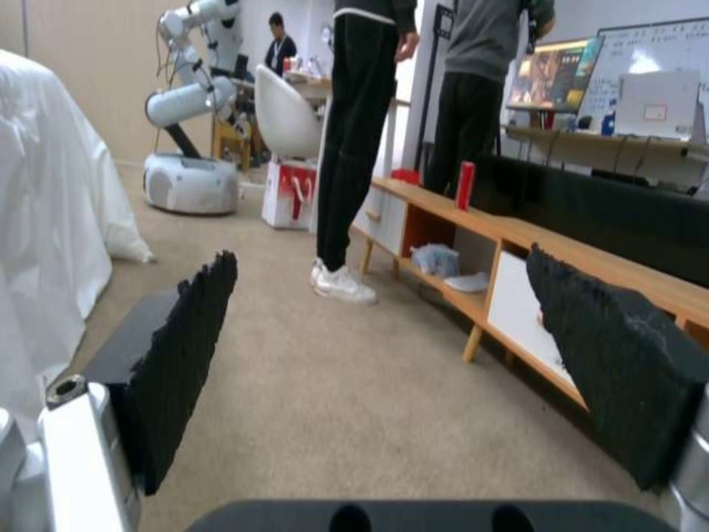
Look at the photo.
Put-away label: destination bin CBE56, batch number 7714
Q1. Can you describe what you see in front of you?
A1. Between your two dark gripper fingers is a room with a beige floor, a low wooden cabinet on the right, people standing near it, a white robot arm on a base at the back left, and a white cloth draped on the left.

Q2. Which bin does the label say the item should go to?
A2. Bin CBE56.

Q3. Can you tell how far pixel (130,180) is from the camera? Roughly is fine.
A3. 2.6 metres

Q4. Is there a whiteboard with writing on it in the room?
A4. Yes, there is a whiteboard with writing on it at the upper right.

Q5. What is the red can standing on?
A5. The red can is standing on top of the long, low wooden cabinet.

